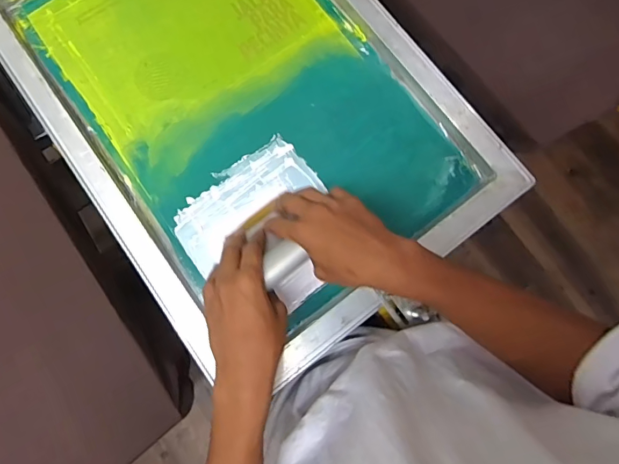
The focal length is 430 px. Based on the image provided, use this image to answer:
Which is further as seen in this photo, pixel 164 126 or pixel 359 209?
pixel 164 126

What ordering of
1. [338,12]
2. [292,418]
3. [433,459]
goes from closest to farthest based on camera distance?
[433,459] < [292,418] < [338,12]

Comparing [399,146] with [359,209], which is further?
[399,146]

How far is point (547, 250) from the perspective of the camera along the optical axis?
1.521m

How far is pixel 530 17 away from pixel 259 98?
51.1 cm

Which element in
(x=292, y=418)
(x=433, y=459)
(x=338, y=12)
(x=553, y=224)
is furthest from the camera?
(x=553, y=224)

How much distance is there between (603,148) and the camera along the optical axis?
1.548 metres

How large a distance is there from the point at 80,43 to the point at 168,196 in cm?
25.8

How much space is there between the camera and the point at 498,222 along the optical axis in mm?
1485

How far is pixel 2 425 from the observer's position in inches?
19.75

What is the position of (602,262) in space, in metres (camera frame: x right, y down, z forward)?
(0.968, 0.086, 1.543)

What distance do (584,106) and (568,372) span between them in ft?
1.748

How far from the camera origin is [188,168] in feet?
1.822

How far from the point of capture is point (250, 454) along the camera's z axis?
37.7 centimetres

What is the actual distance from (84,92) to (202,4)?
20.9 cm

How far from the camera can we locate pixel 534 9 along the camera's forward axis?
722 millimetres

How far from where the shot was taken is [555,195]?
1521 millimetres

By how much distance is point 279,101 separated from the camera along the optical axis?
57.0cm

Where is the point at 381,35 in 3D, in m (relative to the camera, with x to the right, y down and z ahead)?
(0.097, -0.272, 0.567)

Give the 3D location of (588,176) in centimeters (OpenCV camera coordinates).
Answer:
(94.3, -20.2, 153.0)

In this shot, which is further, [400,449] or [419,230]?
[419,230]

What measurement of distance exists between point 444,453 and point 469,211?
1.053ft

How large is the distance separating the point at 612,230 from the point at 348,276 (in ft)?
4.971
